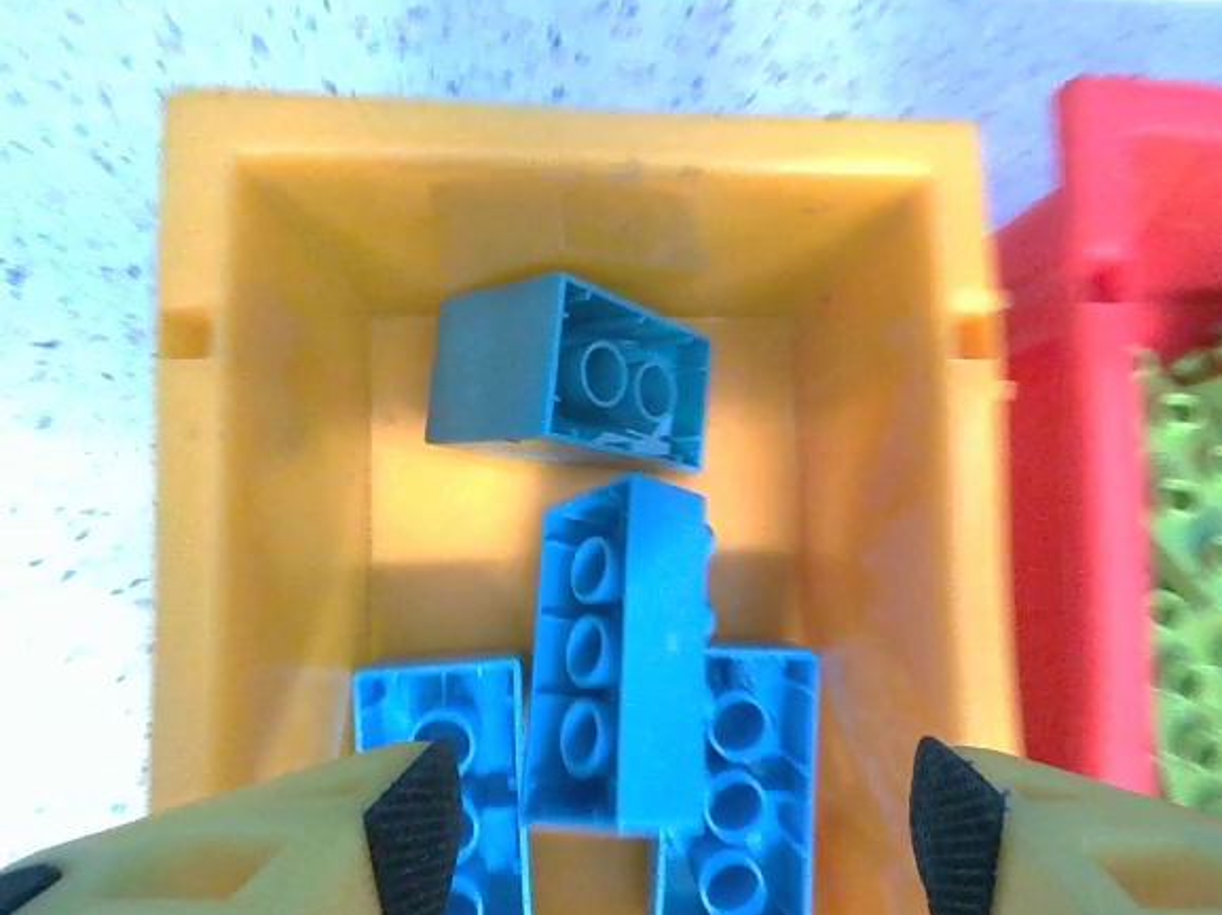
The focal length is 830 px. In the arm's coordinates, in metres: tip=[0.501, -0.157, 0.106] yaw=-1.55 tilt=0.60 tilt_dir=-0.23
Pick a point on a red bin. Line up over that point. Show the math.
Red bin: pixel (1068, 402)
Going straight down, the gripper lands at: (640, 713)
Offset right in the picture ≈ 0.064 m
Offset up in the picture ≈ 0.051 m
Picture right, in the arm's axes = (cos(yaw), sin(yaw)) = (cos(-1.55), sin(-1.55)) = (0.021, -1.000)
Picture up, in the arm's axes = (-sin(yaw), cos(yaw)) = (1.000, 0.021)
Move = offset right × picture right + offset up × picture up = 0.064 × (0.021, -1.000) + 0.051 × (1.000, 0.021) = (0.052, -0.063) m
Goal = tip + move = (0.501, -0.157) + (0.052, -0.063) = (0.553, -0.220) m
Distance to move = √(0.052² + (-0.063)²) = 0.082 m
Lined up already (within 0.02 m)? 0.082 ≥ 0.02, so no
